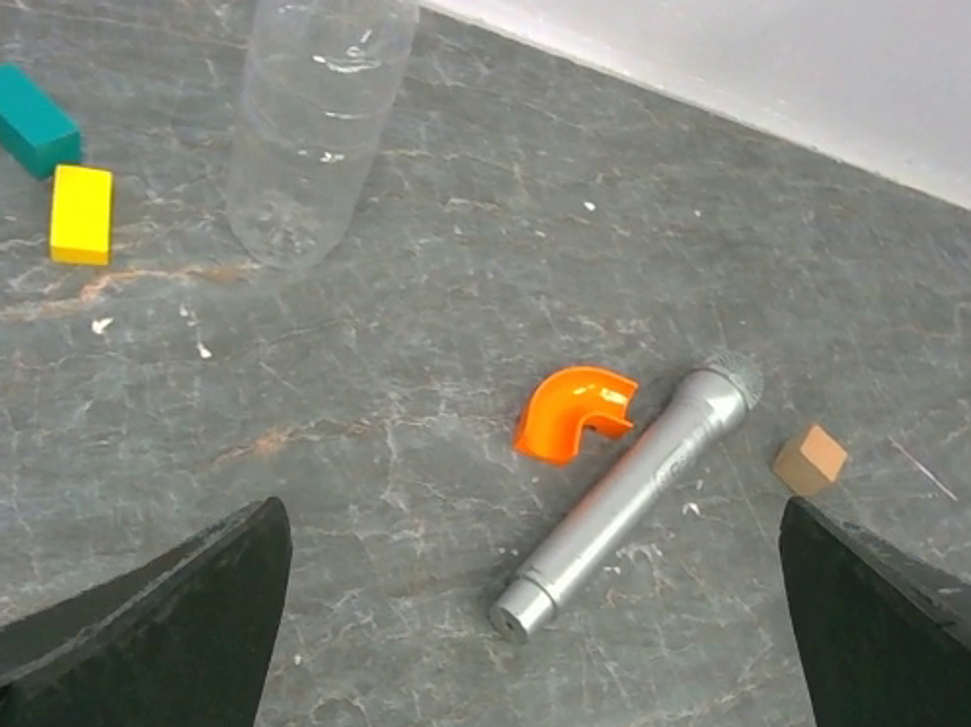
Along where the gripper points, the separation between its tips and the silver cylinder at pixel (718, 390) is two hundred forty-five millimetres.
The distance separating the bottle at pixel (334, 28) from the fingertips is two hundred sixty-three millimetres.
